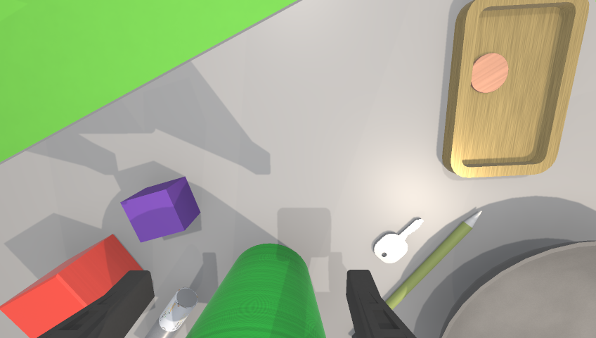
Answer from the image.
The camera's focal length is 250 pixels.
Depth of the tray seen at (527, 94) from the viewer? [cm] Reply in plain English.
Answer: I'd estimate 16.6 cm.
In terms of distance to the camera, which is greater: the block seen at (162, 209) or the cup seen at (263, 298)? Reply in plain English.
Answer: Looks like the block.
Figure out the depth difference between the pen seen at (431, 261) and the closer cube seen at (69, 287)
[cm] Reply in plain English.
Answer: That's about 4.1 cm.
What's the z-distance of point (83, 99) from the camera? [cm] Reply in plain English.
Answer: That's 99.8 cm.
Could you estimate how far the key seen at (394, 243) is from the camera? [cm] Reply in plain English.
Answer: It's roughly 19.5 cm from the lens.
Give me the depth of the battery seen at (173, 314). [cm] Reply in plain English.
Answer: Depth: 19.4 cm.
